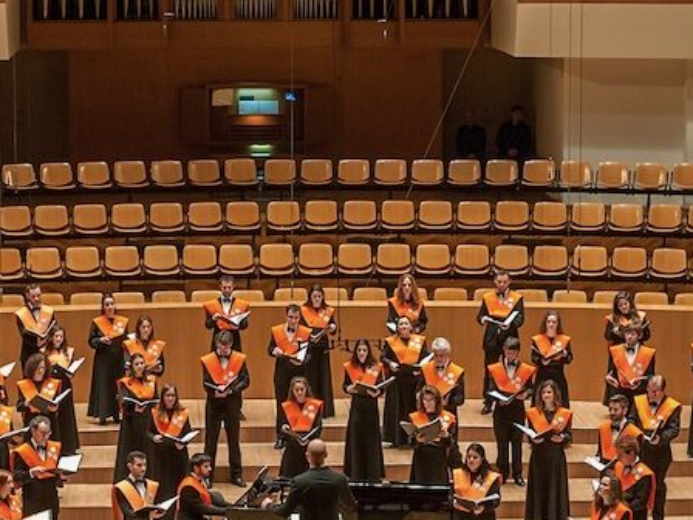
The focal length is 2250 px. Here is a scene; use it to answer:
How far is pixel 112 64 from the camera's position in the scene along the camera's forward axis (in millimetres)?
20921

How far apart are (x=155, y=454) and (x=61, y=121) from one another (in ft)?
25.7

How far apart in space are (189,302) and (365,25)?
3.49 m

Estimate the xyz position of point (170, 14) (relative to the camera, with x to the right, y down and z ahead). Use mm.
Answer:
(-1532, -2138, 19561)

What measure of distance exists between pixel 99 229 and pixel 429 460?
4.64m

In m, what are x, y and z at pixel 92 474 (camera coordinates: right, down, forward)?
(-1.77, 1.49, 15.65)

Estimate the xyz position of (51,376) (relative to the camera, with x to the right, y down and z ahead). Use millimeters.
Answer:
(-1955, 774, 14933)

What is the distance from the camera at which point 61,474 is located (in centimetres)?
1401

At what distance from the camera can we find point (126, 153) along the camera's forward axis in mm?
21105

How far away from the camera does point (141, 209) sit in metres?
18.5

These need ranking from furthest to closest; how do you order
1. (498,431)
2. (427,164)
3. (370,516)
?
(427,164), (498,431), (370,516)

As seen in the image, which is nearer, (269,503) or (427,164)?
(269,503)

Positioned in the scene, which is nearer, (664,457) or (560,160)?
(664,457)

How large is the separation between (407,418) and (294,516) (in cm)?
164

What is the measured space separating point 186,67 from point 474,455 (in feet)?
27.7

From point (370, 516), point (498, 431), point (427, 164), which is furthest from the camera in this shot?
point (427, 164)

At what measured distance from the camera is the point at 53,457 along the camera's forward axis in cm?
1389

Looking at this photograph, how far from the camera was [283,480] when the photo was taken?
13.6 meters

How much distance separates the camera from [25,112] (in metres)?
21.8

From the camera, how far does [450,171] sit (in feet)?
63.0

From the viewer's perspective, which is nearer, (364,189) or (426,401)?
(426,401)

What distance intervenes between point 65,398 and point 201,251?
3.13 m

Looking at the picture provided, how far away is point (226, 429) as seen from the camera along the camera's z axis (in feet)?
51.0
